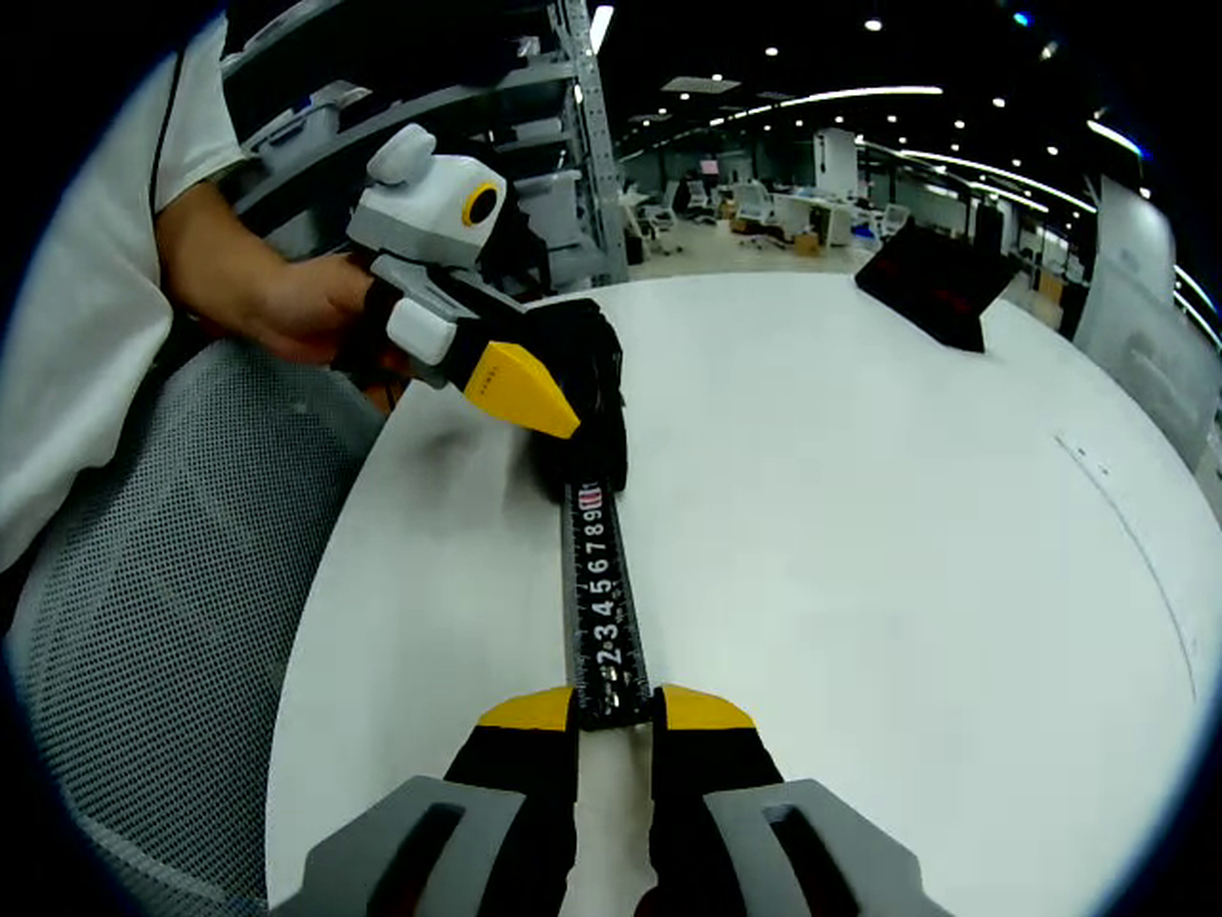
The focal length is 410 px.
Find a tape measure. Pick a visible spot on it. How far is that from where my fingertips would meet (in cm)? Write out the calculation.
Where the fingertips would meet: at (629, 669), depth: about 12.5 cm
Tape measure: at (600, 612), depth: about 13.3 cm
Forward = object depth - fingertip depth = 13.3 - 12.5 = 0.8 cm
Right of the fingertips: about -1.0 cm
Down from the fingertips: about -1.9 cm
Distance = sqrt(forward^2 + right^2 + down^2) = sqrt(0.8^2 + (-1.0)^2 + (-1.9)^2) = 2.3 cm
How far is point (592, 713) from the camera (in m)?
0.11
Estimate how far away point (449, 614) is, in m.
0.17
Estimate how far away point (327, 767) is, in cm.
10.8
